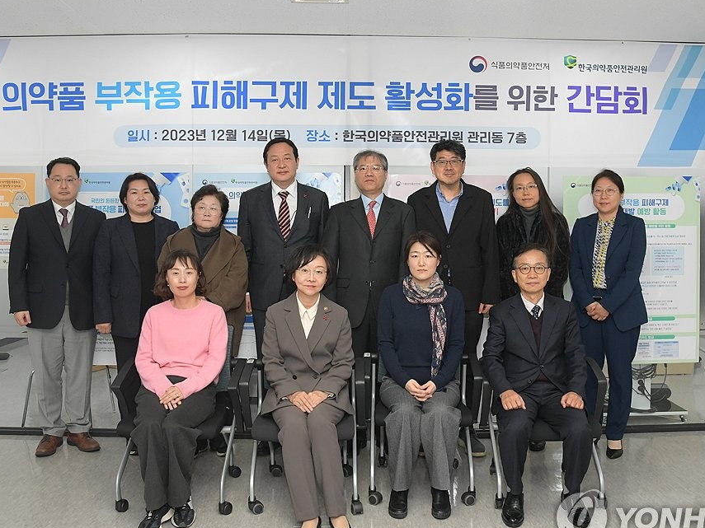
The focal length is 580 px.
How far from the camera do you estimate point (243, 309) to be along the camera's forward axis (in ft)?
12.6

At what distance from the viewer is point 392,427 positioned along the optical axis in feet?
10.0

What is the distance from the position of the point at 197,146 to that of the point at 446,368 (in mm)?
2438

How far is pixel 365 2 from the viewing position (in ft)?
12.0

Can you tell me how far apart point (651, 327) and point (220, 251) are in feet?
10.4

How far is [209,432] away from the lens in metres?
3.01

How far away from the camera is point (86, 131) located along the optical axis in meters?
4.29

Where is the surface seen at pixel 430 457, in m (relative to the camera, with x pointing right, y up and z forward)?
(0.41, -1.02, 3.02)

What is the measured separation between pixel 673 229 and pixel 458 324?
6.89 feet

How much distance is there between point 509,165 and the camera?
13.9 ft

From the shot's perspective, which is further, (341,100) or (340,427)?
(341,100)

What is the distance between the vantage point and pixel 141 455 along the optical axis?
2932 mm

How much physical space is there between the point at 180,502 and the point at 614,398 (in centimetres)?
283

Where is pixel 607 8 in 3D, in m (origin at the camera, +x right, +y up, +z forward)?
(1.66, 1.66, 3.70)

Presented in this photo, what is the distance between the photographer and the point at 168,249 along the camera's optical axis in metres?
3.70

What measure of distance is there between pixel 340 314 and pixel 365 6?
2011 millimetres

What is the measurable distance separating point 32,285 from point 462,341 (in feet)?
9.34

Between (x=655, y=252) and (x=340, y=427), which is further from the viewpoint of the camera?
(x=655, y=252)

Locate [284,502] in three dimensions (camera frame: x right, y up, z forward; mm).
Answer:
(-369, -1309, 3160)

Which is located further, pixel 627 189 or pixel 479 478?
pixel 627 189

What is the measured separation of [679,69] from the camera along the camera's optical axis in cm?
427
